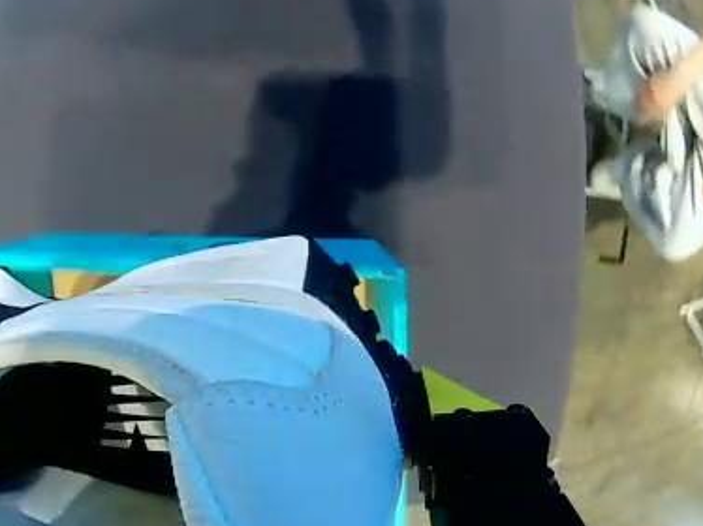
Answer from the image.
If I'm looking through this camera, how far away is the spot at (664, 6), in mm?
1053 millimeters

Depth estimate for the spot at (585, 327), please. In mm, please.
1279 millimeters

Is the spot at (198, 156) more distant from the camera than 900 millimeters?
no

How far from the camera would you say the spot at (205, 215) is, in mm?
361 millimeters

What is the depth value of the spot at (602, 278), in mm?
1250 millimeters

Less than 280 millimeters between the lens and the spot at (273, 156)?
no

